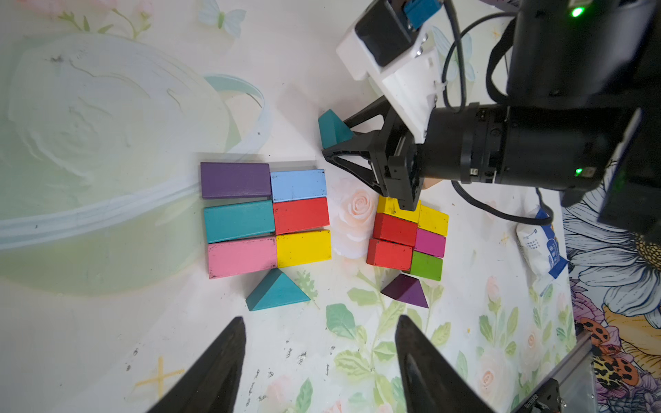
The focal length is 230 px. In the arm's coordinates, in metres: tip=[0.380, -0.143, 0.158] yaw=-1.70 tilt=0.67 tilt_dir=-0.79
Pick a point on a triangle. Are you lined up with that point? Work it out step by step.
Triangle: at (276, 291)
Going straight down, the gripper lands at: (260, 263)
Offset right in the image ~ 0.011 m
Offset up in the image ~ -0.022 m
Image right, in the arm's axes = (cos(yaw), sin(yaw)) = (cos(-1.70), sin(-1.70)) = (-0.129, -0.992)
Image up, in the arm's axes = (-sin(yaw), cos(yaw)) = (0.992, -0.129)
Move = offset right * image right + offset up * image up = 0.011 * (-0.129, -0.992) + (-0.022) * (0.992, -0.129) = (-0.023, -0.008) m
Goal = tip + move = (0.380, -0.143) + (-0.023, -0.008) = (0.357, -0.151) m
Length of the move = sqrt((-0.023)**2 + (-0.008)**2) = 0.024 m
Lined up (within 0.02 m)? 0.024 >= 0.02, so no
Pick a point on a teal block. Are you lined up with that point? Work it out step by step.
Teal block: at (235, 221)
Going straight down, the gripper lands at: (260, 263)
Offset right in the image ~ -0.023 m
Offset up in the image ~ 0.037 m
Image right, in the arm's axes = (cos(yaw), sin(yaw)) = (cos(-1.70), sin(-1.70)) = (-0.129, -0.992)
Image up, in the arm's axes = (-sin(yaw), cos(yaw)) = (0.992, -0.129)
Move = offset right * image right + offset up * image up = -0.023 * (-0.129, -0.992) + 0.037 * (0.992, -0.129) = (0.040, 0.018) m
Goal = tip + move = (0.380, -0.143) + (0.040, 0.018) = (0.420, -0.125) m
Length of the move = sqrt(0.040**2 + 0.018**2) = 0.044 m
Lined up (within 0.02 m)? 0.044 >= 0.02, so no
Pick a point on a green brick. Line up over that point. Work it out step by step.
Green brick: at (425, 264)
Going straight down, the gripper lands at: (260, 263)
Offset right in the image ~ 0.221 m
Offset up in the image ~ -0.023 m
Image right, in the arm's axes = (cos(yaw), sin(yaw)) = (cos(-1.70), sin(-1.70)) = (-0.129, -0.992)
Image up, in the arm's axes = (-sin(yaw), cos(yaw)) = (0.992, -0.129)
Move = offset right * image right + offset up * image up = 0.221 * (-0.129, -0.992) + (-0.023) * (0.992, -0.129) = (-0.051, -0.216) m
Goal = tip + move = (0.380, -0.143) + (-0.051, -0.216) = (0.329, -0.359) m
Length of the move = sqrt((-0.051)**2 + (-0.216)**2) = 0.222 m
Lined up before the move (within 0.02 m)? 0.222 >= 0.02, so no
